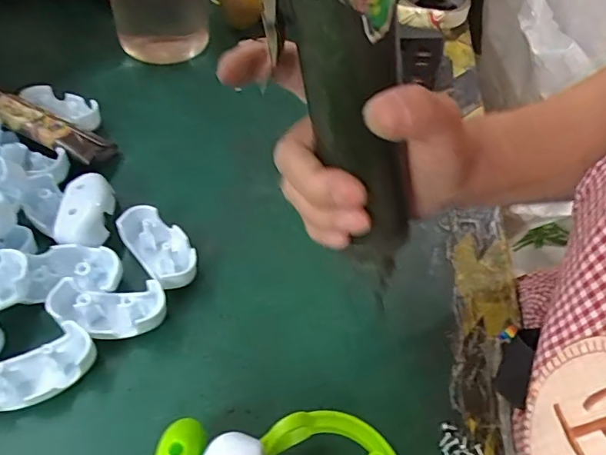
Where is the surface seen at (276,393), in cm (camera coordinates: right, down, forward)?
(-1.6, 9.8, 30.2)

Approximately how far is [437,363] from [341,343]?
0.062 m

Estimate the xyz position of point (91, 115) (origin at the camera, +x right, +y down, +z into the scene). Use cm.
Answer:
(-16.9, -9.0, 41.0)

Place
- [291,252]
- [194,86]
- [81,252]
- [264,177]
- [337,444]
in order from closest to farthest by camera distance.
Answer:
[337,444] < [81,252] < [291,252] < [264,177] < [194,86]

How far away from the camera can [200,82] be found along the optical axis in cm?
46.9

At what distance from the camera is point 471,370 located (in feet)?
1.053

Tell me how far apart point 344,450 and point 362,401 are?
0.104 feet

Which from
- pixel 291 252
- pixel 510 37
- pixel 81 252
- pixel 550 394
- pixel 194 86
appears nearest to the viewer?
pixel 550 394

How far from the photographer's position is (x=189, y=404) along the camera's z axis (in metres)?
0.297

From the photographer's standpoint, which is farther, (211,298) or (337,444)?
(211,298)

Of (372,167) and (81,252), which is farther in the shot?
(81,252)

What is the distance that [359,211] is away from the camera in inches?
8.93

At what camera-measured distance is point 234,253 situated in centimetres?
37.0

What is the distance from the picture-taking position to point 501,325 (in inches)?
13.46

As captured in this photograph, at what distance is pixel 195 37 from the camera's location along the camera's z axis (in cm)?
51.7

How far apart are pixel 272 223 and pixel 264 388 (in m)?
0.132

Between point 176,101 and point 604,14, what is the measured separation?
51.5cm

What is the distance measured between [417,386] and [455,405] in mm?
24

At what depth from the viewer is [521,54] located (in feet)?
2.310

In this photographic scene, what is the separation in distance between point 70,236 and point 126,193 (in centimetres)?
7.0

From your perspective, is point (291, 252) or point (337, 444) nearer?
point (337, 444)

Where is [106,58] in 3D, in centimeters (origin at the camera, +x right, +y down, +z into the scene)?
(-18.7, -16.0, 48.5)

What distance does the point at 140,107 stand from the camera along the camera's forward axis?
1.473ft
